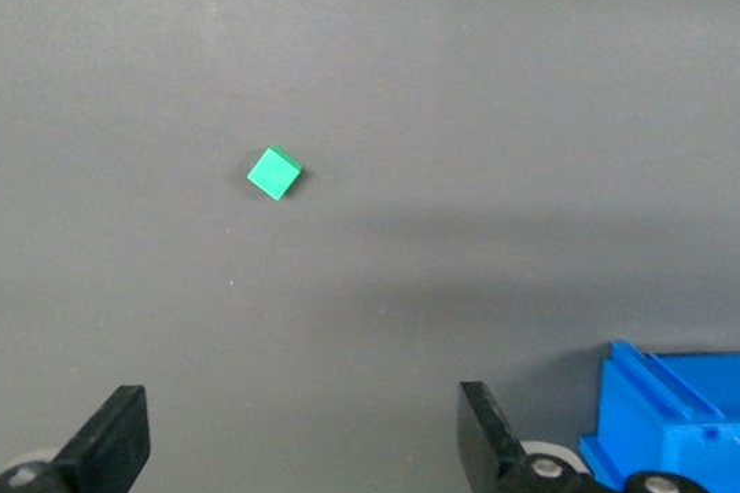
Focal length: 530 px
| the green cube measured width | 4 cm |
